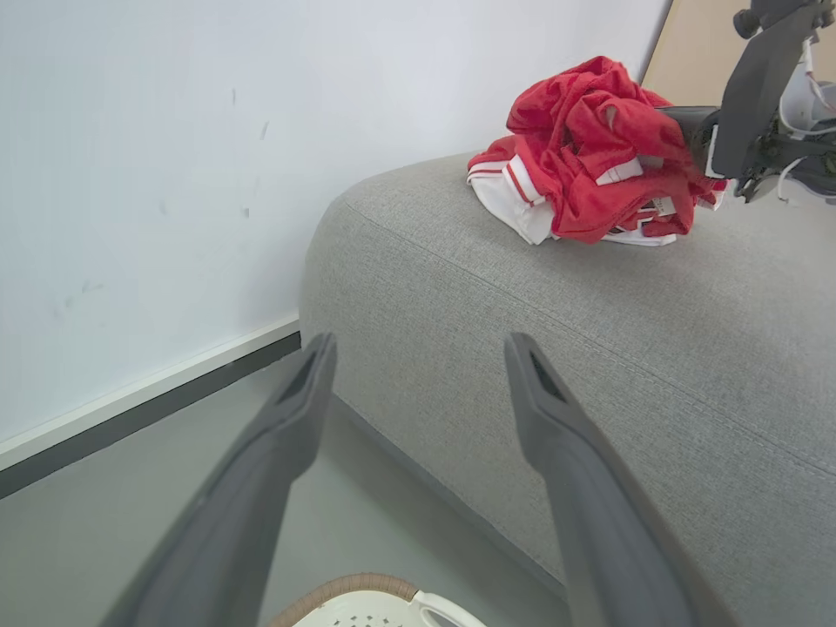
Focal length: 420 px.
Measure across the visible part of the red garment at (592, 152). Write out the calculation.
Real span ≈ 18.5 cm
Opposite edges: (520, 96), (689, 228)
Apparent span = √((689 − 520)² + (228 − 96)²) = 214 px
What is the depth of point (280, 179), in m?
0.523
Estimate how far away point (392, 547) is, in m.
0.479
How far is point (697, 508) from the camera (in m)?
0.276
